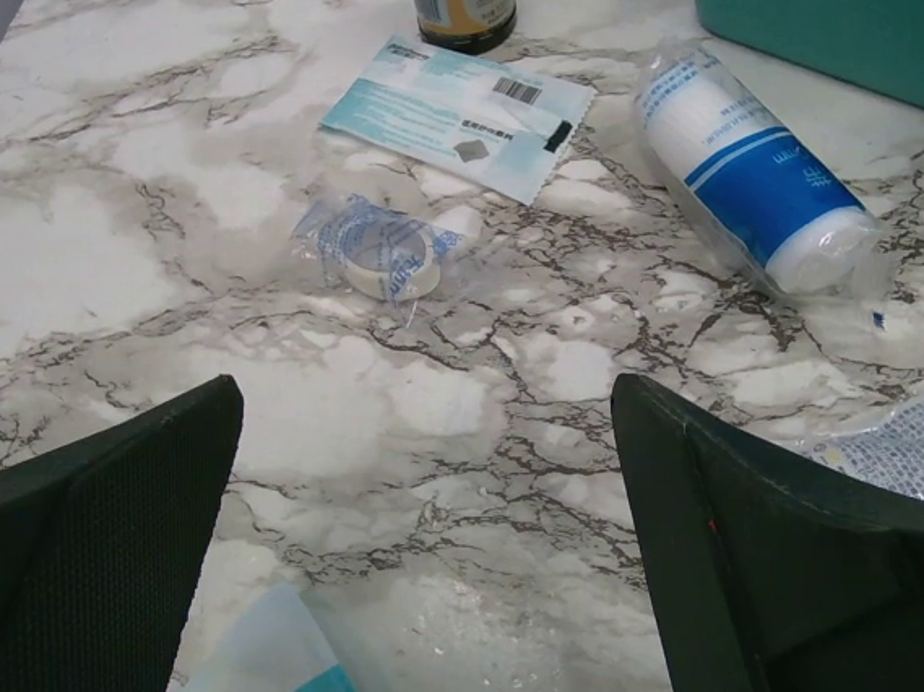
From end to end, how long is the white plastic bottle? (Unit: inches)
Roughly 3.4 in.
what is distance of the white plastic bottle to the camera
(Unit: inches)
Roughly 6.7 in.
